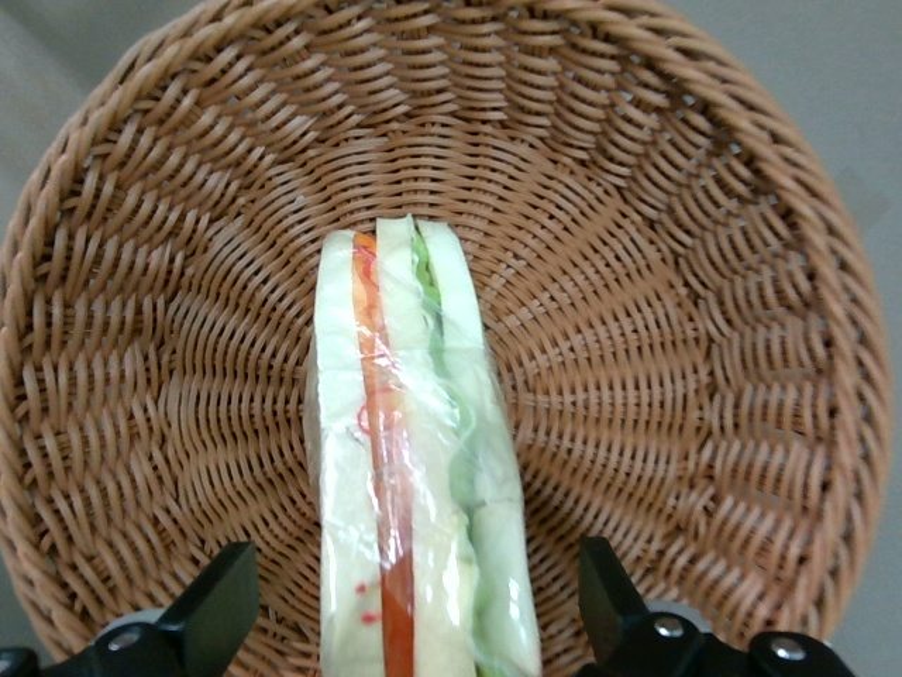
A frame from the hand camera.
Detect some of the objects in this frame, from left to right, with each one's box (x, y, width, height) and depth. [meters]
- brown wicker basket: [0, 0, 889, 676], 0.211 m
- wrapped sandwich: [304, 217, 237, 460], 0.116 m

